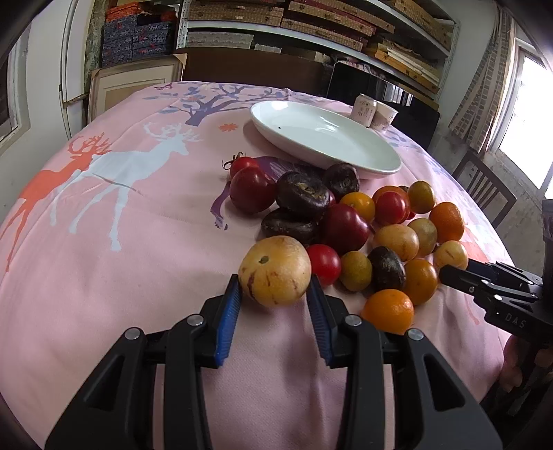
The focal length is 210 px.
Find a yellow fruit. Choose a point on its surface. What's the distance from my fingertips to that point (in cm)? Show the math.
Where the fingertips would meet: at (273, 283), depth ≈ 13.1 cm
Yellow fruit: at (275, 269), depth ≈ 10.3 cm
Forward = object depth − fingertip depth = 10.3 − 13.1 = -2.8 cm
Right of the fingertips ≈ 0.1 cm
Down from the fingertips ≈ -1.5 cm
Total distance = √(forward² + right² + down²) = √((-2.8)² + 0.1² + (-1.5)²) = 3.2 cm
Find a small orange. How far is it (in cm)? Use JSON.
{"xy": [389, 308], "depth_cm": 10.6}
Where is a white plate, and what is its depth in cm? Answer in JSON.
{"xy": [319, 136], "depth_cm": 34.2}
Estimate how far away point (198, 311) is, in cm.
11.4
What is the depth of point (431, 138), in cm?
130.7
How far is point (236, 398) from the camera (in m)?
0.082
